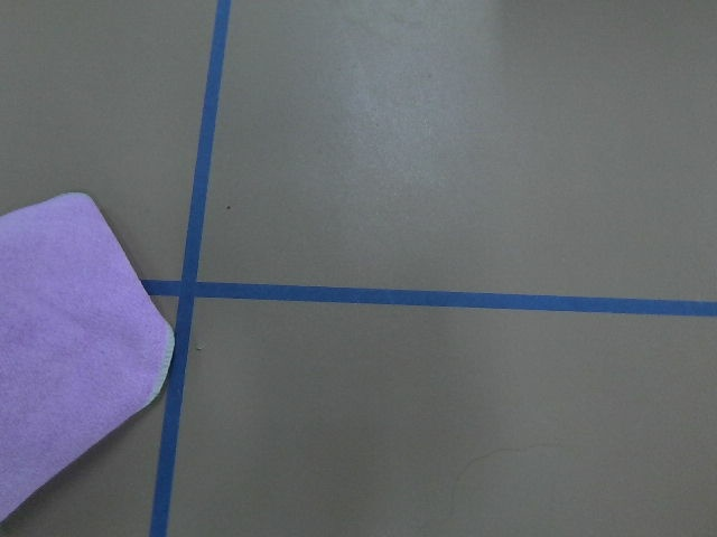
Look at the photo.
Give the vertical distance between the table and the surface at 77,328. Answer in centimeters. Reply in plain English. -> It's 3.6 cm up.
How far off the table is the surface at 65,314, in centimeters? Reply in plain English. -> Its height is 4.0 cm.
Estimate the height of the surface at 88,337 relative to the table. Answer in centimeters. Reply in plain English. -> It's 3.3 cm up.
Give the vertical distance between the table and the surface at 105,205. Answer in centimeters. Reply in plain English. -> Its height is 0.0 cm.
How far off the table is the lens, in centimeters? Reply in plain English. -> It's 33.6 cm up.
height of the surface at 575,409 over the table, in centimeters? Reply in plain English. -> Its height is 0.0 cm.
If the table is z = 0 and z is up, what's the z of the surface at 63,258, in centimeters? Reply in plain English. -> It's 3.7 cm up.
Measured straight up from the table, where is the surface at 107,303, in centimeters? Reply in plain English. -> It's 2.8 cm up.
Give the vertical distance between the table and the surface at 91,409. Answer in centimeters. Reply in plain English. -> It's 3.1 cm up.
